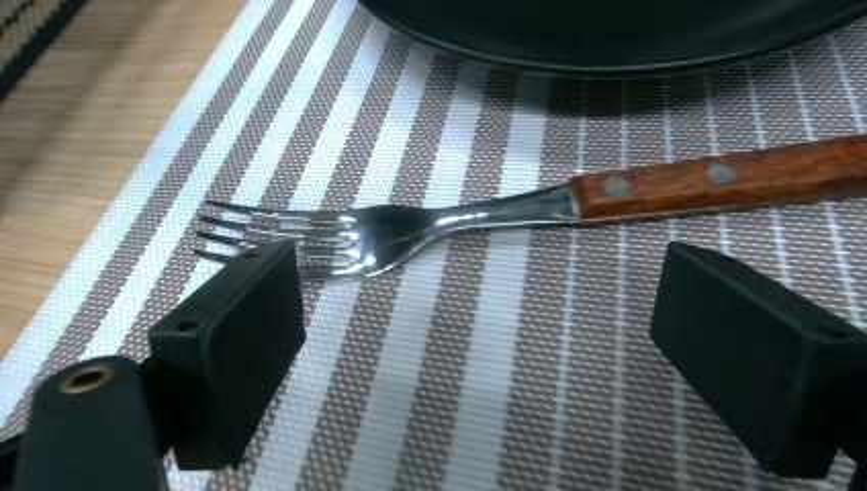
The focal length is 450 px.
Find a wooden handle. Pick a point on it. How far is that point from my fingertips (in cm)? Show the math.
Where the fingertips would meet: at (467, 271), depth ≈ 11.2 cm
Wooden handle: at (810, 170), depth ≈ 11.2 cm
Forward = object depth − fingertip depth = 11.2 − 11.2 = 0.0 cm
Right of the fingertips ≈ 8.7 cm
Down from the fingertips ≈ -2.5 cm
Distance = √(forward² + right² + down²) = √(0.0² + 8.7² + (-2.5)²) = 9.1 cm
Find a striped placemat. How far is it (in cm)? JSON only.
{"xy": [483, 379], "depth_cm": 10.9}
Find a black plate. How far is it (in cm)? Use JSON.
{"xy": [598, 37], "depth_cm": 14.9}
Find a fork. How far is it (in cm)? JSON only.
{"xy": [356, 242], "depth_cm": 13.5}
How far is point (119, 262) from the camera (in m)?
0.148
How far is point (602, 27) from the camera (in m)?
0.154
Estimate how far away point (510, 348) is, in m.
0.112
